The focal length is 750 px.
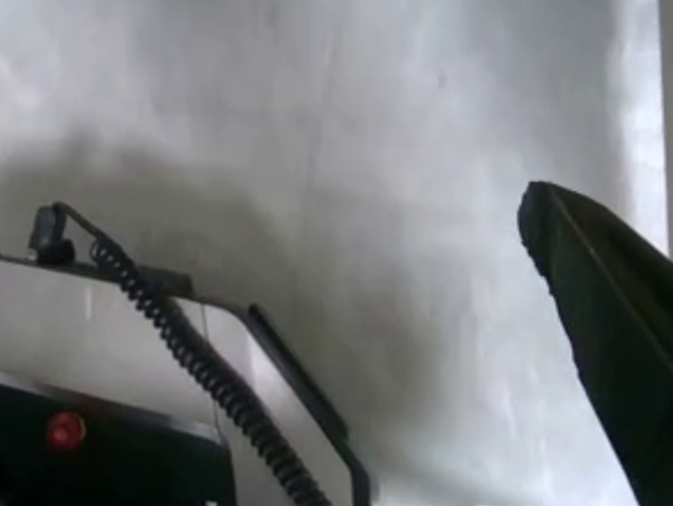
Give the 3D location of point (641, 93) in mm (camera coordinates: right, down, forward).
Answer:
(272, -147, 750)

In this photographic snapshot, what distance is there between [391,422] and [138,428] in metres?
0.296

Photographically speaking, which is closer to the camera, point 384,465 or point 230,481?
point 230,481

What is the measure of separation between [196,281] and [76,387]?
25.1 centimetres

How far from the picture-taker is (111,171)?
30.86 inches

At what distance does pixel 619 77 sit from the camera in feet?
2.464

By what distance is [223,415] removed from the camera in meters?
0.527

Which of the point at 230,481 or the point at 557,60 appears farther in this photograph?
the point at 557,60

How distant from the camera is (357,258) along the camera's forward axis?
2.504ft

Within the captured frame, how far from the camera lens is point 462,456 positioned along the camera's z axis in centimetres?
75.2

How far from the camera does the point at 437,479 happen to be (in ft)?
2.475

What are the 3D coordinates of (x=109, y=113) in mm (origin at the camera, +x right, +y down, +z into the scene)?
(-244, -150, 785)

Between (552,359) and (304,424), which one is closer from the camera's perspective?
(304,424)

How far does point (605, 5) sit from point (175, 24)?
1.360 feet

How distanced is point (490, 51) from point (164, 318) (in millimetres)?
428

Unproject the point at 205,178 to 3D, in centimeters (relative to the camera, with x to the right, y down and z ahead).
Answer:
(-13.6, -7.8, 77.7)

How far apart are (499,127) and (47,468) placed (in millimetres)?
508

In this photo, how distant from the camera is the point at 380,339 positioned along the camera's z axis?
76.0 cm

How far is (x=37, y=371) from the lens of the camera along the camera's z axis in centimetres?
54.3

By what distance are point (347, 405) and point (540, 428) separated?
17.4 cm

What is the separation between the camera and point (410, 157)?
76.2 centimetres
